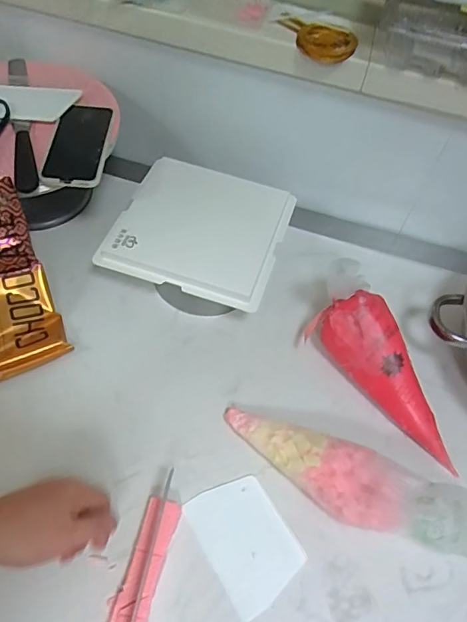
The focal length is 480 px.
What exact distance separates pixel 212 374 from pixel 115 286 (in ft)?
0.68

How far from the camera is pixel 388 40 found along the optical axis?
1.965ft

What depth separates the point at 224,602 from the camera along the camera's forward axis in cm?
50.6

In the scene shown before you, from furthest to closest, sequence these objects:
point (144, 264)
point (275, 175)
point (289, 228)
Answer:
point (275, 175) > point (289, 228) > point (144, 264)

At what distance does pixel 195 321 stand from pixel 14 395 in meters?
0.26

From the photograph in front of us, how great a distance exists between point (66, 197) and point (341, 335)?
49.4cm

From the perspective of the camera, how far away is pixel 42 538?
42.2 cm

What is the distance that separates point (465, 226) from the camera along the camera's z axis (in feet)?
2.63

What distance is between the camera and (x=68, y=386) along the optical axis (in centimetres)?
63.1

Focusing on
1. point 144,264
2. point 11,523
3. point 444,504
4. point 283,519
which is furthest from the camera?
point 144,264

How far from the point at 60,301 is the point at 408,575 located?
1.889 ft

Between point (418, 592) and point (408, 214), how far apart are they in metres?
0.57

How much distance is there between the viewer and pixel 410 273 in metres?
0.77

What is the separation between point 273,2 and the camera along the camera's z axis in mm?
670

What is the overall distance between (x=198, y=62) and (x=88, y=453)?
0.56 meters

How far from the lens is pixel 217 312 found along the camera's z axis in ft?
2.34

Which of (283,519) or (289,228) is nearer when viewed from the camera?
(283,519)

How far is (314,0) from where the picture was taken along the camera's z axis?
678mm

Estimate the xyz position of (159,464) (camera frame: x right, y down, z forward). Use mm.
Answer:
(-90, 187, 580)

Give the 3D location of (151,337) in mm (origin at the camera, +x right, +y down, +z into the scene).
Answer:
(-116, 37, 675)

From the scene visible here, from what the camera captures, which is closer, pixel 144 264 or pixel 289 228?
pixel 144 264

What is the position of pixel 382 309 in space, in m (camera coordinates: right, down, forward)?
(0.196, -0.002, 0.627)

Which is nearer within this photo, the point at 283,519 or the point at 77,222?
the point at 283,519
